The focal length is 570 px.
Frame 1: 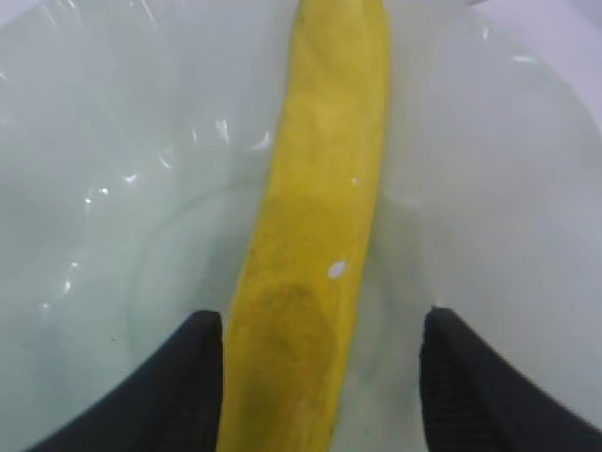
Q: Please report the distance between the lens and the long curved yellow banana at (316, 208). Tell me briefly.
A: About 171 mm from the camera.
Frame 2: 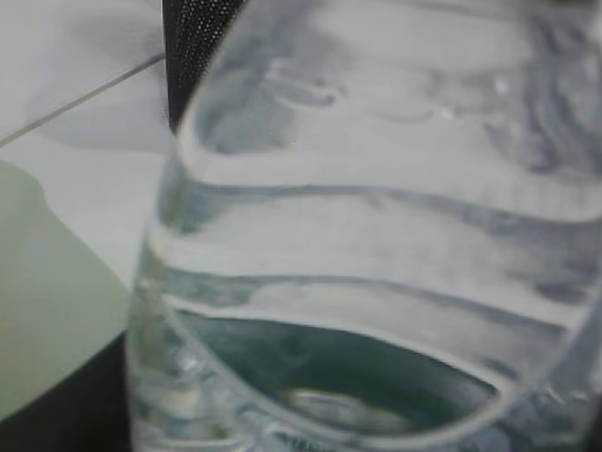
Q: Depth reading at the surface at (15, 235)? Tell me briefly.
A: Around 227 mm.
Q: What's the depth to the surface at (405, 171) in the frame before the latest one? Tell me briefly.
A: 203 mm from the camera.
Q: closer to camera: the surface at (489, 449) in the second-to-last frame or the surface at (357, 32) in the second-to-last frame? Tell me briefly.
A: Going with the surface at (489, 449) in the second-to-last frame.
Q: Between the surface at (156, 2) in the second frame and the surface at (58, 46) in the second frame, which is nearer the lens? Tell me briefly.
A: The surface at (58, 46) in the second frame, I think.
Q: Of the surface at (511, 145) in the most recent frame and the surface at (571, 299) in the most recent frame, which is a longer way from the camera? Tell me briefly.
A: The surface at (511, 145) in the most recent frame is more distant.
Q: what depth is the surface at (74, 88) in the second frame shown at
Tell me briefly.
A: Roughly 317 mm.
